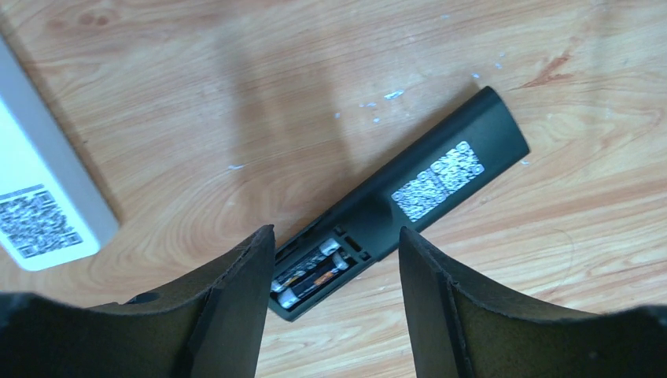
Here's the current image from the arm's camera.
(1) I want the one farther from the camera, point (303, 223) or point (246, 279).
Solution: point (303, 223)
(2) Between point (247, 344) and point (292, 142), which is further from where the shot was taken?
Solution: point (292, 142)
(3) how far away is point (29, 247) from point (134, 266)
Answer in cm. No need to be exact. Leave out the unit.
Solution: 4
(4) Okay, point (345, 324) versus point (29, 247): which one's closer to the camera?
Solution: point (29, 247)
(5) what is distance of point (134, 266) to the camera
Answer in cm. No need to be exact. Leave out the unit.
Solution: 17
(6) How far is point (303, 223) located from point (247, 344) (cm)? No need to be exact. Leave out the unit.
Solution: 8
